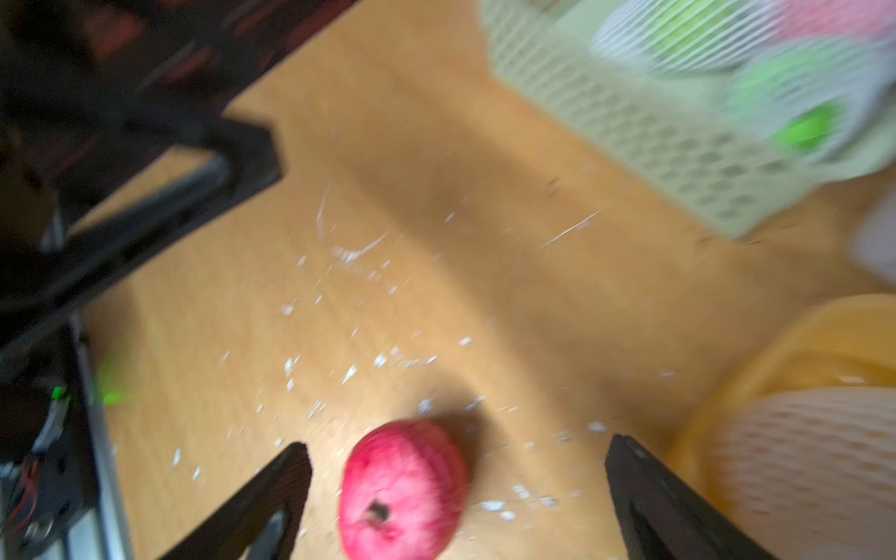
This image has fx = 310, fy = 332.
Tell me the horizontal and vertical moves to align the end effector with the bare red apple. [millimetres] -> Left by 27 millimeters, down by 72 millimeters
How far should the end effector advance along its axis to be level with the bare red apple (millimetres)? -> Roughly 34 millimeters
